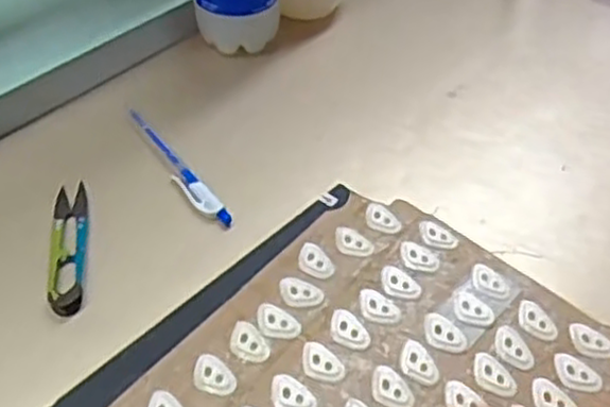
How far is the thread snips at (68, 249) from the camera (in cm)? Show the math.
Edges: (79, 182), (70, 317)
True size across the line of sight ≈ 8.2 cm
Apparent size = √((79 − 70)² + (317 − 182)²) = 135 px
Focal length ≈ 760 px
Depth = focal length × true size / apparent size = 760 × 8.2 / 135 = 46.2 cm
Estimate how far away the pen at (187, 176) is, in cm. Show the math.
Edges: (129, 114), (231, 227)
True size across the line of sight ≈ 10.2 cm
Apparent size = √((231 − 129)² + (227 − 114)²) = 152 px
Depth = focal length × true size / apparent size = 760 × 10.2 / 152 = 51.0 cm
